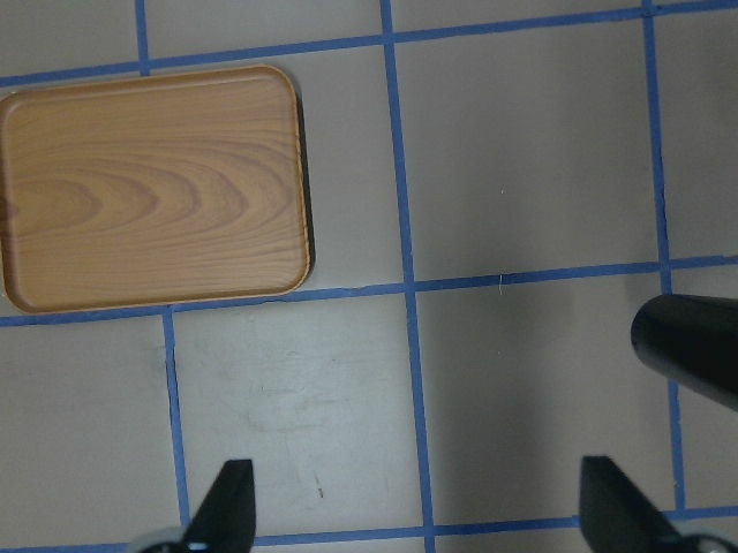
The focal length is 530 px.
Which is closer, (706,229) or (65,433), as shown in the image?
(706,229)

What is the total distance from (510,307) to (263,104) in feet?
1.02

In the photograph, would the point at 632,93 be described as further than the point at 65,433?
No

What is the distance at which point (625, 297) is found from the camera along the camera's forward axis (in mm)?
507

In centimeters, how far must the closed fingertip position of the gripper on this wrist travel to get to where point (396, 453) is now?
38.0

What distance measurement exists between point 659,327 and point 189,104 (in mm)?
463

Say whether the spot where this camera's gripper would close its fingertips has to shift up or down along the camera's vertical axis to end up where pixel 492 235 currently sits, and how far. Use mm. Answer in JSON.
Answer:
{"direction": "up", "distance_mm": 97}

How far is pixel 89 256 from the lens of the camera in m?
0.53

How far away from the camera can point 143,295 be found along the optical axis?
1.744 ft

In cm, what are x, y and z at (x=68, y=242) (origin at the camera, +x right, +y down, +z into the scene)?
(-30.6, -3.3, 53.4)

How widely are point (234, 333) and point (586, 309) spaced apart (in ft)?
1.12

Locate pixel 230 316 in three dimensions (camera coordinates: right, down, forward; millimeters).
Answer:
(-143, 40, 528)

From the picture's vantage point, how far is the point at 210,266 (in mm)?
527

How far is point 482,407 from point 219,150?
359 mm

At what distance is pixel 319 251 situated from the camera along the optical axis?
20.55 inches

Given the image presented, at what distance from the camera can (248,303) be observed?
1.728 feet

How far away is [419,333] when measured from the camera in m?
0.52

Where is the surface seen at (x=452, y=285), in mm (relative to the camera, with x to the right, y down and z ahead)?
(76, 9, 516)

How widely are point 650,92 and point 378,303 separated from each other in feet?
1.07

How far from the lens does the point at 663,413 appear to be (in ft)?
1.67

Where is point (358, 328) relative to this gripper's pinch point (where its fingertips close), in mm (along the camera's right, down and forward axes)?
(-27, -6, 361)

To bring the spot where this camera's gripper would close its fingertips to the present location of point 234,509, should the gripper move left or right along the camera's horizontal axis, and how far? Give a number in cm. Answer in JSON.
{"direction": "left", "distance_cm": 4.5}

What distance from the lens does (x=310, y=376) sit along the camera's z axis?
52.5cm

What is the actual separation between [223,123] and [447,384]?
0.34 m
